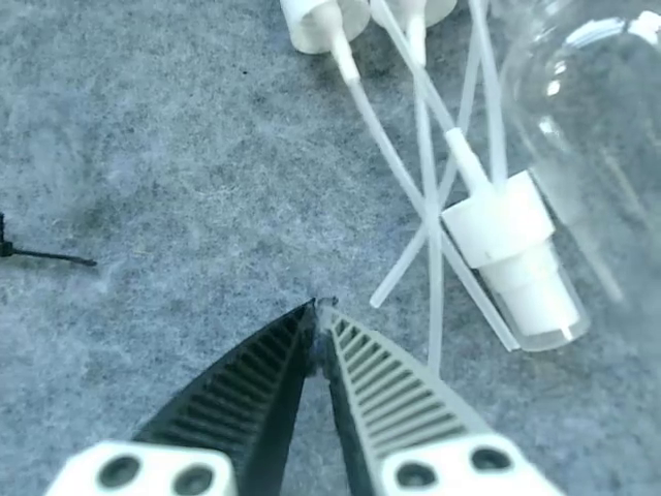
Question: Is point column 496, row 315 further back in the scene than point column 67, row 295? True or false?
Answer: false

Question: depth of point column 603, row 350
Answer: Its depth is about 120 millimetres.

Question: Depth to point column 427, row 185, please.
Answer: Its depth is about 130 millimetres.

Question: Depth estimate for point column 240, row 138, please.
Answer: 139 millimetres.

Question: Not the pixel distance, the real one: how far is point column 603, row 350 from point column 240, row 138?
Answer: The distance is about 115 millimetres.

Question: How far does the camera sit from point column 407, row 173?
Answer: About 131 millimetres.

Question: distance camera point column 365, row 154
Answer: Point column 365, row 154 sits about 133 millimetres away.

